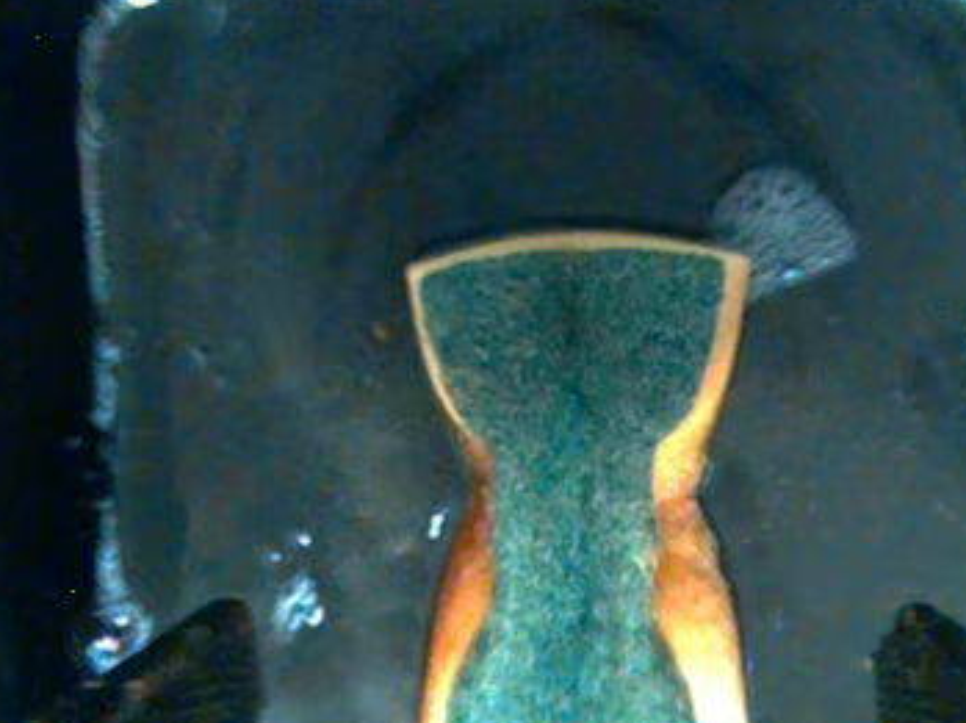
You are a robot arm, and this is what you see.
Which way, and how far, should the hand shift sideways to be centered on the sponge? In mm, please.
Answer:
right by 2
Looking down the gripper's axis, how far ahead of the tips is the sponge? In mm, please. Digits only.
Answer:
50
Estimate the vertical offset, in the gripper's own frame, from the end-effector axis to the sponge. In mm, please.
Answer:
up by 15
